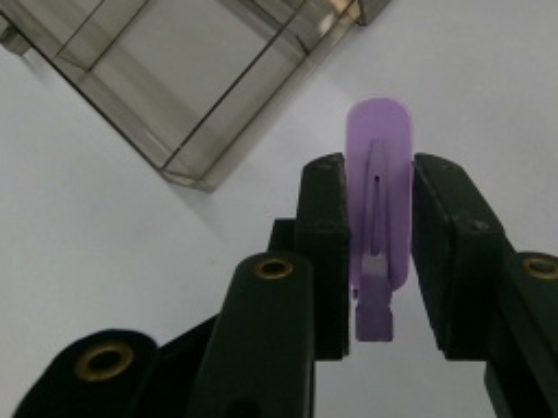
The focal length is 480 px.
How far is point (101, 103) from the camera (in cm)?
19.3
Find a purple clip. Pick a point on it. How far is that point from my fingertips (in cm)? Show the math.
Where the fingertips would meet: at (378, 197), depth ≈ 11.2 cm
Purple clip: at (378, 133), depth ≈ 9.2 cm
Forward = object depth - fingertip depth = 9.2 - 11.2 = -2.0 cm
Right of the fingertips ≈ -0.2 cm
Down from the fingertips ≈ -1.3 cm
Distance = √(forward² + right² + down²) = √((-2.0)² + (-0.2)² + (-1.3)²) = 2.4 cm
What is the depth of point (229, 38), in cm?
19.0
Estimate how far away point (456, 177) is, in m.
0.089
